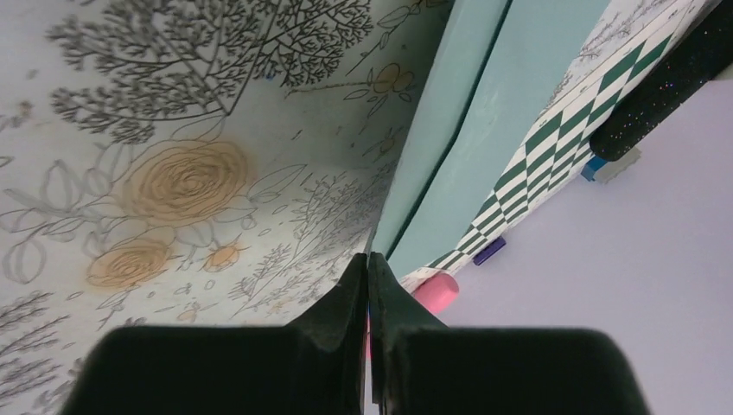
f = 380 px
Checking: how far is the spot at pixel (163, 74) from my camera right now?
Somewhere near 88 mm.
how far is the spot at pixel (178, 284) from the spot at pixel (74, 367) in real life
Close to 61 mm.
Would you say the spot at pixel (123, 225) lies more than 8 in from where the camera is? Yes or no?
no
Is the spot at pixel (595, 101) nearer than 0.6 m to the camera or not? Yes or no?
yes
